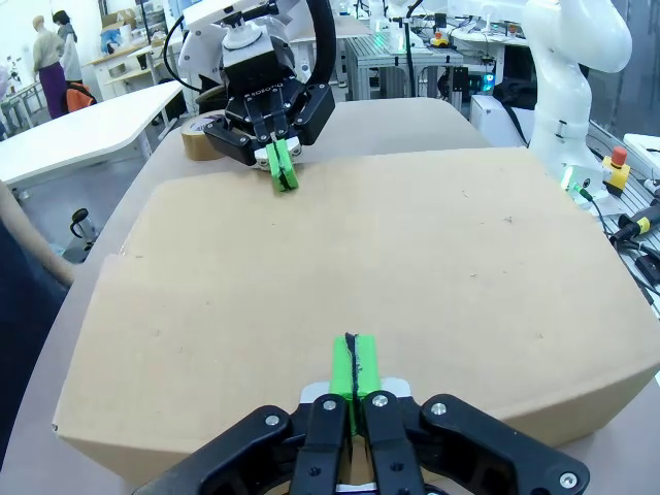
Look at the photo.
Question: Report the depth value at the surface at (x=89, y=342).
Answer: roughly 0.18 m

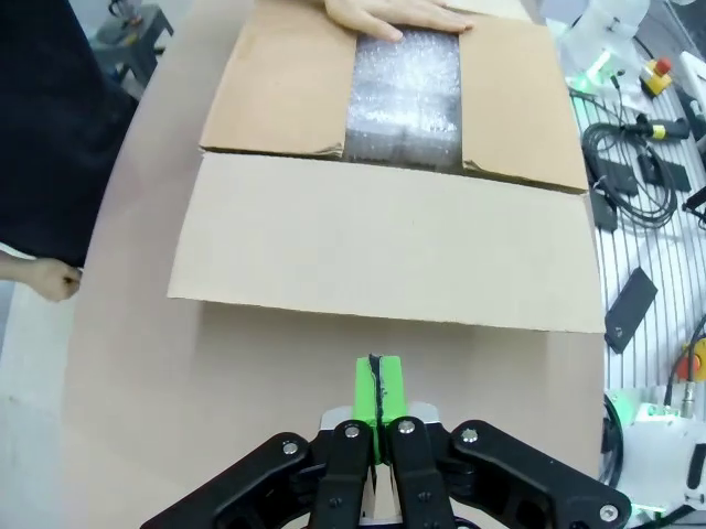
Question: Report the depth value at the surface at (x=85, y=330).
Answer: roughly 0.37 m

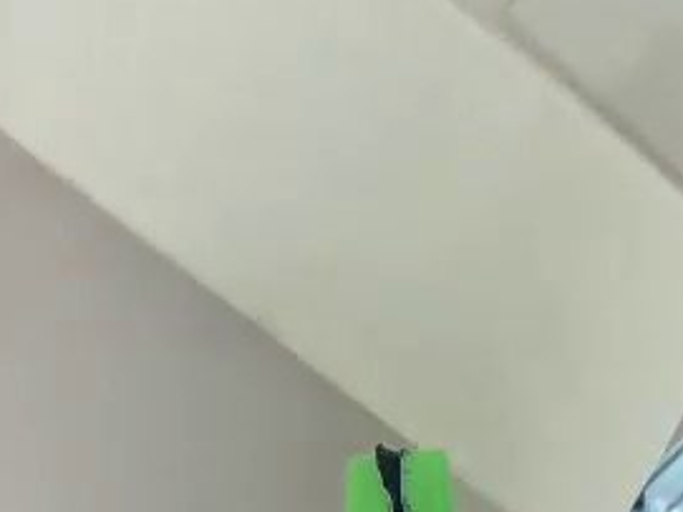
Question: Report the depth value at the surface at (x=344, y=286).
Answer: roughly 0.27 m

